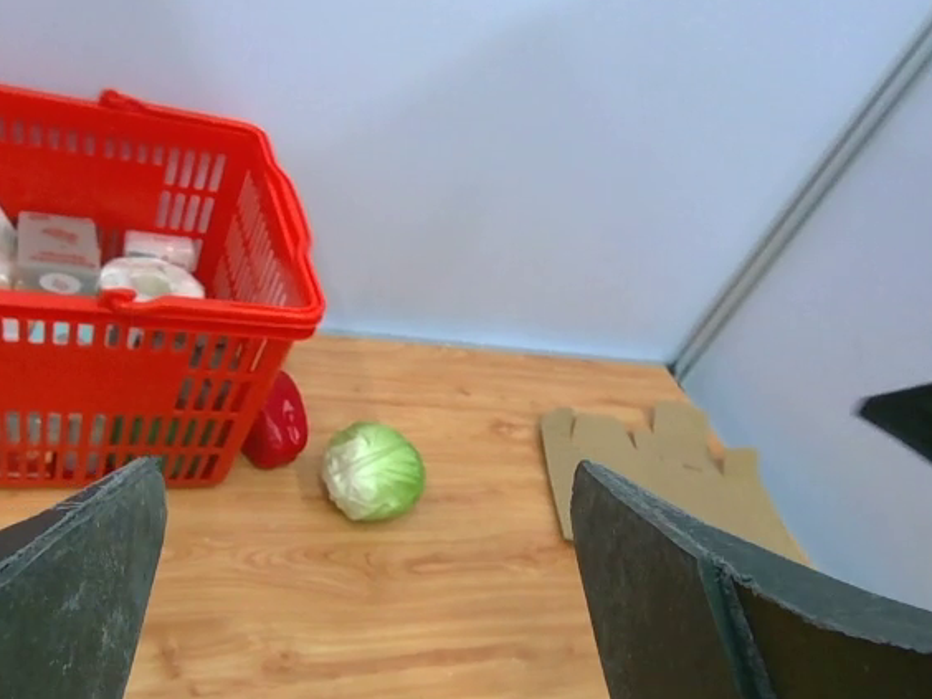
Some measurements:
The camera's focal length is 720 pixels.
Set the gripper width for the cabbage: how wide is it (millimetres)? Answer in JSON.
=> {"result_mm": 91}
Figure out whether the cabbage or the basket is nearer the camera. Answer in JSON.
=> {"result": "basket"}
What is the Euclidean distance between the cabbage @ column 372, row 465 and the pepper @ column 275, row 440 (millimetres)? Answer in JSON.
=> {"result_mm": 101}
